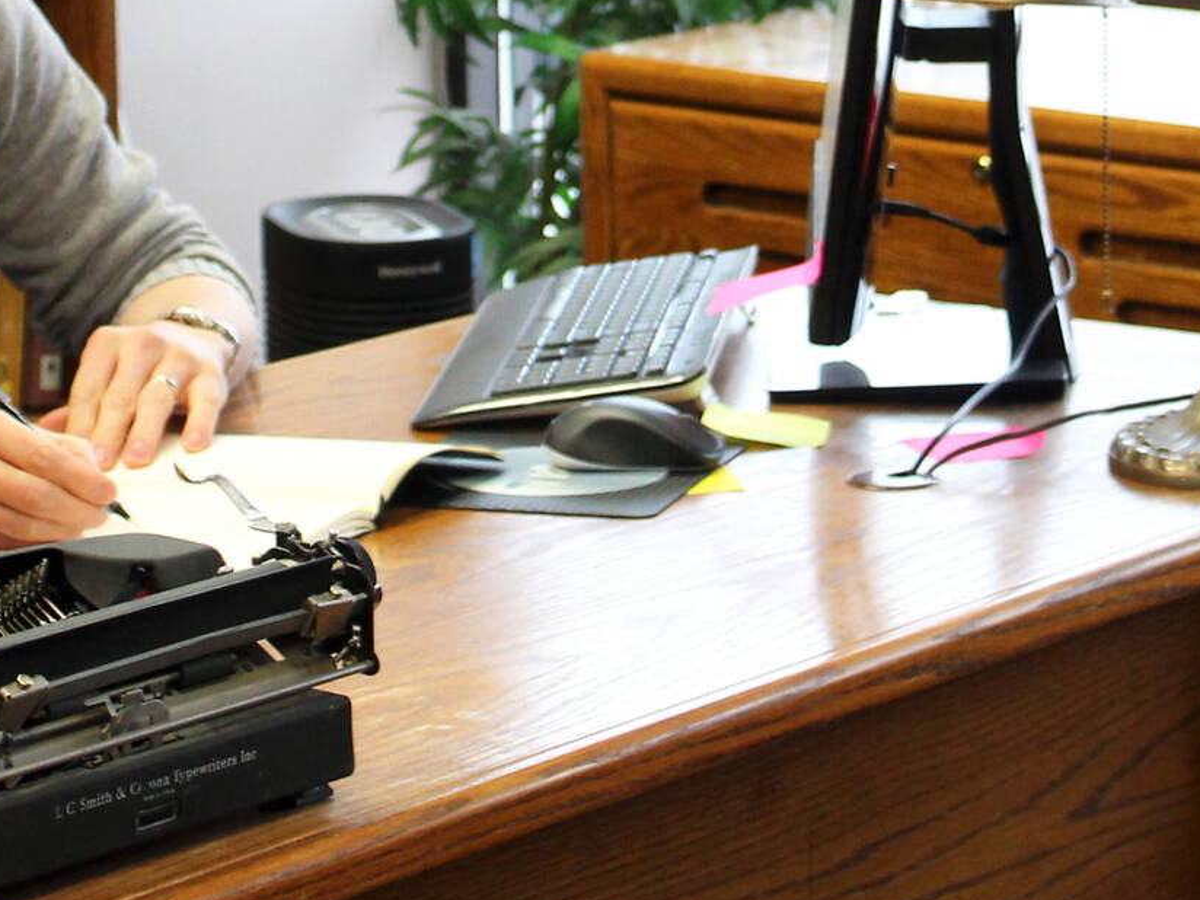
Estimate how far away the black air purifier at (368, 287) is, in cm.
350.0
